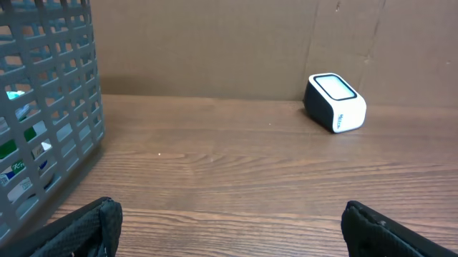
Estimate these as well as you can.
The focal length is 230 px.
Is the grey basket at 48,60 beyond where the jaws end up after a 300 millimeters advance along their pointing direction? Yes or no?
No.
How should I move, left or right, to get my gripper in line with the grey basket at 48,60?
Left.
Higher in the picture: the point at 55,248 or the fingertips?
The fingertips.
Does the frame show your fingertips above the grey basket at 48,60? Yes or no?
No.
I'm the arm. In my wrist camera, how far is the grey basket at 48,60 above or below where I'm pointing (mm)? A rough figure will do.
Up: 32 millimeters.
